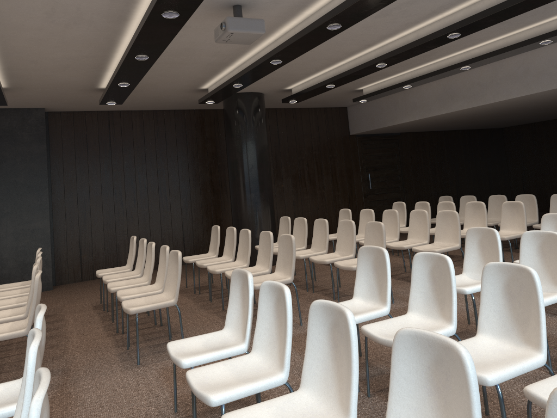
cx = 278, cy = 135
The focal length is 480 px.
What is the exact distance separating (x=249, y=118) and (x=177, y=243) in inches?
119

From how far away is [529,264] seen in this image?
3849 mm

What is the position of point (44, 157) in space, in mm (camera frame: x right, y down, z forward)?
(-4095, 389, 8337)

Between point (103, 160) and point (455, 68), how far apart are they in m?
6.49

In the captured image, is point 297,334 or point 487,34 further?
point 487,34

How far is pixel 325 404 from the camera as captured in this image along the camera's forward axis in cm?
212

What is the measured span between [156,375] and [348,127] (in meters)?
8.58

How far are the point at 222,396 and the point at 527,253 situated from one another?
279cm

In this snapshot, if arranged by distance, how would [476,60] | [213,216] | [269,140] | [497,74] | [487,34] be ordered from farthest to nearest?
[269,140]
[213,216]
[497,74]
[476,60]
[487,34]

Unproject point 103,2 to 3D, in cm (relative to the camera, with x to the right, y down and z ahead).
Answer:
(-152, -115, 413)

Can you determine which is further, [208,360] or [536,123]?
[536,123]

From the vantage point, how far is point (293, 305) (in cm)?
570

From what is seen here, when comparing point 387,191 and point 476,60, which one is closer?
point 476,60

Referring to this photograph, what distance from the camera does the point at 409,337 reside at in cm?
175

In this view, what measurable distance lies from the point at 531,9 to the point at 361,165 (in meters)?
7.34

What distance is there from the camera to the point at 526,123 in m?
13.2

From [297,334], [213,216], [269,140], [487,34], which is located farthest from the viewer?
[269,140]

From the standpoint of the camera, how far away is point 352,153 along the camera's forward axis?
11.7 metres

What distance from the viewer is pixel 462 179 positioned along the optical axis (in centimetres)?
1316

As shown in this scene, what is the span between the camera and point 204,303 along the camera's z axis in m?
6.19

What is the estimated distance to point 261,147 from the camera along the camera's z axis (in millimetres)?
8694

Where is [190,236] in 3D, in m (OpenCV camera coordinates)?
(-1.78, 2.05, 9.68)

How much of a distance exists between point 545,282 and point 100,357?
3924 mm
